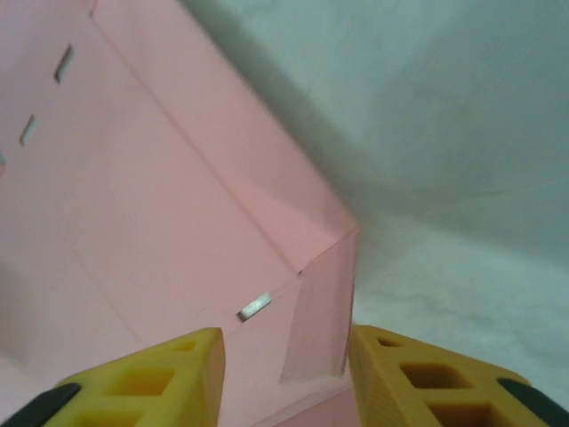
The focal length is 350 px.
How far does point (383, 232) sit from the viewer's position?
0.129m

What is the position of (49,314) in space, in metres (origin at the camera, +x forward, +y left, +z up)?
(0.212, 0.142, -0.061)

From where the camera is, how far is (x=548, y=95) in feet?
0.339

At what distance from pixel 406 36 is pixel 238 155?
0.074 metres

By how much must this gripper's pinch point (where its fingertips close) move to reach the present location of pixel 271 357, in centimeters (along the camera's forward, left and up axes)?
(6.6, 0.5, -3.0)

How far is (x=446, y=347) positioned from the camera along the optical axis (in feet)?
0.423

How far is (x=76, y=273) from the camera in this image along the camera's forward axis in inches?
7.70

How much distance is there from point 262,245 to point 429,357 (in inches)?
3.44

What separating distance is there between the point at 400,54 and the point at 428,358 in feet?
0.310

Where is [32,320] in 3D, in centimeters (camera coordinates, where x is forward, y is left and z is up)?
(21.9, 15.7, -6.7)

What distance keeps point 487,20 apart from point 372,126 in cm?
4.5

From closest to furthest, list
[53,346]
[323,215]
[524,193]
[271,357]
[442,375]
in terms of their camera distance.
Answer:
[442,375] < [524,193] < [323,215] < [271,357] < [53,346]

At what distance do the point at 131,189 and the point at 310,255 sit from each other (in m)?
0.093

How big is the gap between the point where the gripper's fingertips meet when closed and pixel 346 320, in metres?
0.018

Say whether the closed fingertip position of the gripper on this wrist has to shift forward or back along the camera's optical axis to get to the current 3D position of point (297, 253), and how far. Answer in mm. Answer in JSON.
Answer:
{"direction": "forward", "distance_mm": 51}

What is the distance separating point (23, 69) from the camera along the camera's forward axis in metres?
0.180

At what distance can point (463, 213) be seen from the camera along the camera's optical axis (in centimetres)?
11.8

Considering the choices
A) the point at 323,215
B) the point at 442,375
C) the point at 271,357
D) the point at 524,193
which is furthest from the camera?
the point at 271,357

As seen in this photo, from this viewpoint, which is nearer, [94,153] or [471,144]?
[471,144]

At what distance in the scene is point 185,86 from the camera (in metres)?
0.147

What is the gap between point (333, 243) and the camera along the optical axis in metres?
0.137

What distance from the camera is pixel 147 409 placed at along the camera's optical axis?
0.057 m

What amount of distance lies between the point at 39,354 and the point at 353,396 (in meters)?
0.203

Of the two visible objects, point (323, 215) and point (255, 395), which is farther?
point (255, 395)

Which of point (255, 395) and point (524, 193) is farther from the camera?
point (255, 395)

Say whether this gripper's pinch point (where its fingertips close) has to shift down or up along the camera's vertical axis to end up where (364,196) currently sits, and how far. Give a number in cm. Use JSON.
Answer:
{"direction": "up", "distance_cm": 4.2}

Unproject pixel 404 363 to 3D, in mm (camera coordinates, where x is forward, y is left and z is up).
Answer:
(70, -25, -30)
